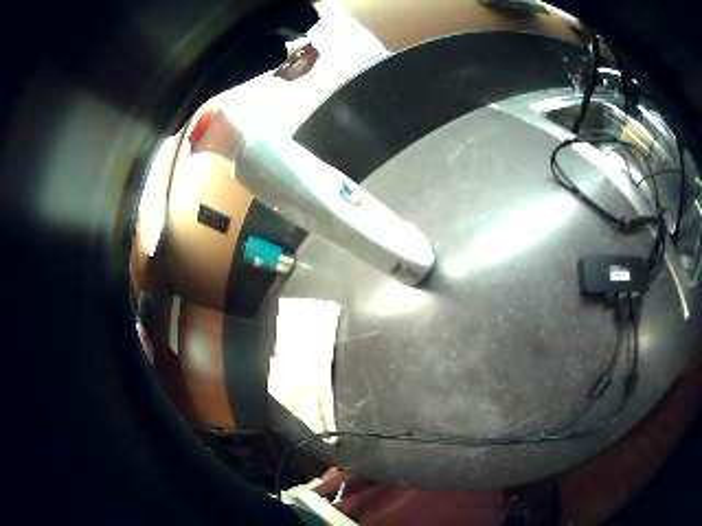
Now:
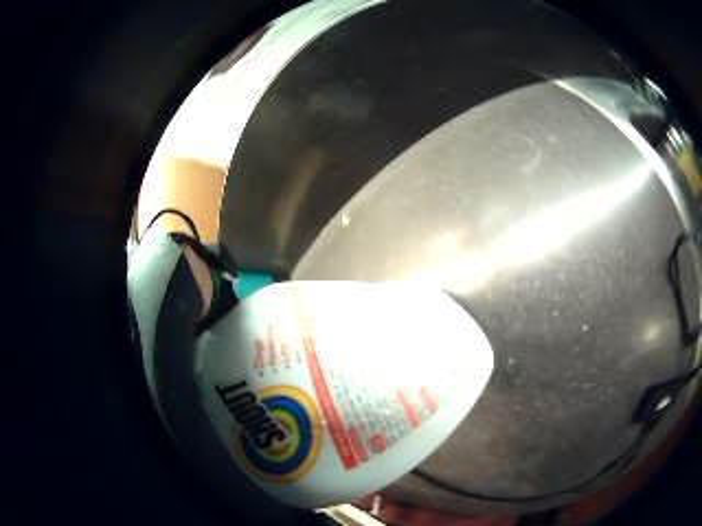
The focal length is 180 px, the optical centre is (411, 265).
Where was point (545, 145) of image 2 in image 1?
[468, 142]
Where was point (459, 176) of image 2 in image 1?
[416, 167]
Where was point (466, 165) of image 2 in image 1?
[421, 161]
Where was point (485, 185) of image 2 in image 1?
[430, 168]
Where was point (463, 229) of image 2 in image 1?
[415, 191]
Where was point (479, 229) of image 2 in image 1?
[423, 189]
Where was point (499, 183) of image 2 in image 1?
[437, 166]
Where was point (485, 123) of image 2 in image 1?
[437, 137]
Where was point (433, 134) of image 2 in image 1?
[406, 148]
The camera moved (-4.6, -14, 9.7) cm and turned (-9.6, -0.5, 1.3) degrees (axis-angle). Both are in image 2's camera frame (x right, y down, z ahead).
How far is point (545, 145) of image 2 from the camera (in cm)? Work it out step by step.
Same point in image 1: (468, 142)
Lens distortion: too large to triangulate
Depth by eye ≈ 13.4 cm
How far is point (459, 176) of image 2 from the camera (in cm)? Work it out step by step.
Same point in image 1: (416, 167)
Lens distortion: too large to triangulate
Depth by eye ≈ 18.4 cm
